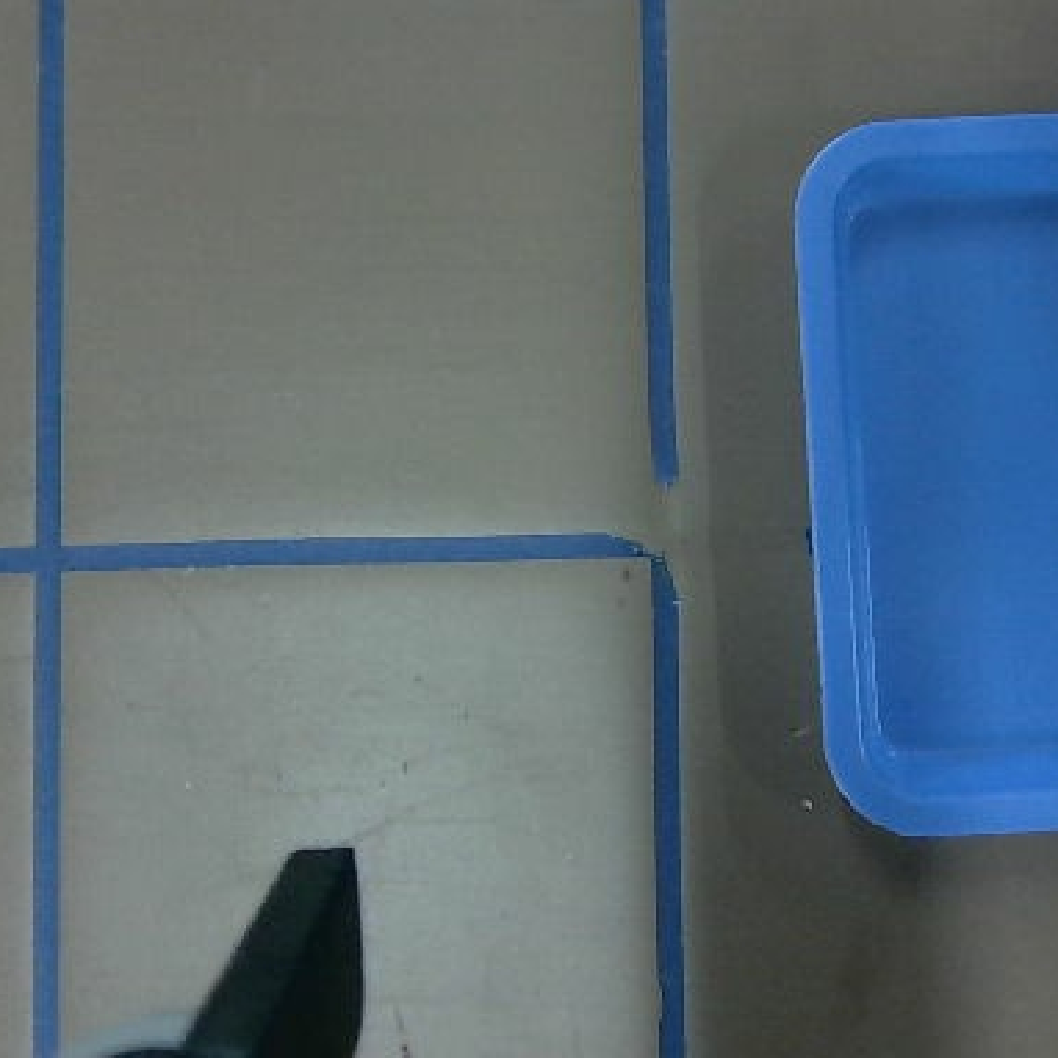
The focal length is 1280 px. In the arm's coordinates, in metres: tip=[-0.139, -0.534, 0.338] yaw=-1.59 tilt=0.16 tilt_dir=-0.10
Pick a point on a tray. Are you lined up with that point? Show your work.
Tray: pixel (1053, 655)
Where the gripper would land: (680, 590)
Error right in the image ≈ 0.146 m
Error up in the image ≈ -0.026 m
Image right, in the arm's axes = (cos(yaw), sin(yaw)) = (cos(-1.59), sin(-1.59)) = (-0.019, -1.000)
Image up, in the arm's axes = (-sin(yaw), cos(yaw)) = (1.000, -0.019)
Move = error right * image right + error up * image up = 0.146 * (-0.019, -1.000) + (-0.026) * (1.000, -0.019) = (-0.029, -0.146) m
Target = tip + move = (-0.139, -0.534) + (-0.029, -0.146) = (-0.168, -0.680) m
Length of the move = sqrt((-0.029)^2 + (-0.146)^2) = 0.149 m
Lined up (within 0.02 m)? 0.149 >= 0.02, so no
